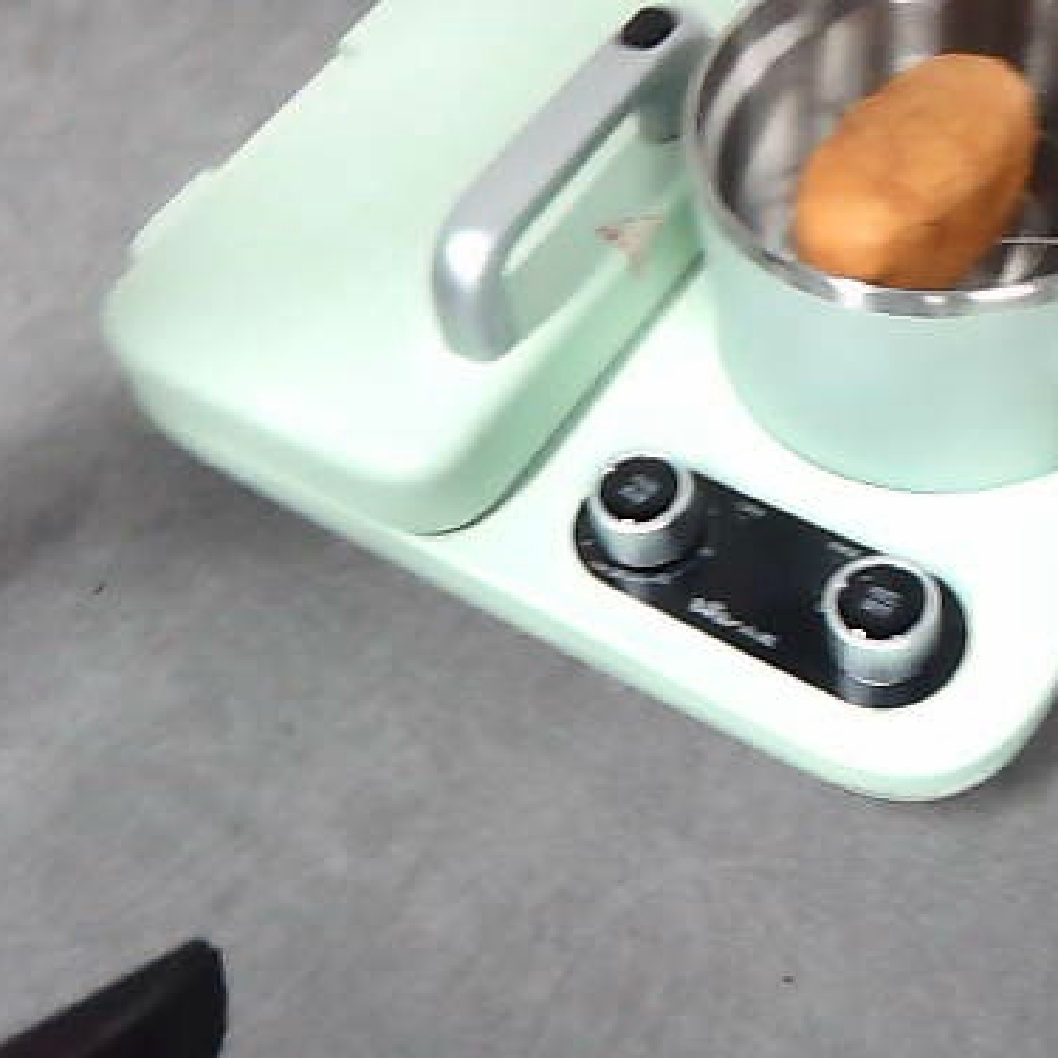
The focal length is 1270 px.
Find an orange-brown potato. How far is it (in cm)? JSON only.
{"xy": [915, 167], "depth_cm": 35.4}
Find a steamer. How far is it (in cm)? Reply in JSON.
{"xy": [960, 371], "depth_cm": 35.0}
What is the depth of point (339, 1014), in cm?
40.1
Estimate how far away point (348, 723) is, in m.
0.45
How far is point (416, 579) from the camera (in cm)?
47.9
